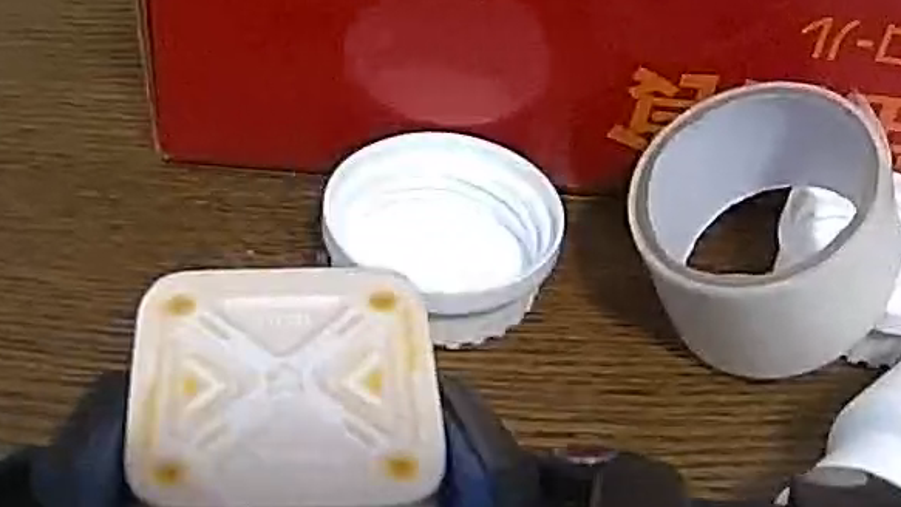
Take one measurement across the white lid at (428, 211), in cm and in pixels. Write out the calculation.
Actual size ≈ 4.0 cm
Opposite edges: (353, 153), (537, 295)
Size in the image = √((537 - 353)² + (295 - 153)²) = 232 px
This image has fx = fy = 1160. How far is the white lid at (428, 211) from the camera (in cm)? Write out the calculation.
Distance = focal length × actual size / size in the image = 1160 × 4.0 / 232 = 20.0 cm
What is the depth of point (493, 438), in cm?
12.0
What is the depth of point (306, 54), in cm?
20.2
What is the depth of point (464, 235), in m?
0.188
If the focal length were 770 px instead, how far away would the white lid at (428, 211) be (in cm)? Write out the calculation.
Distance = focal length × actual size / size in the image = 770 × 4.0 / 232 = 13.3 cm
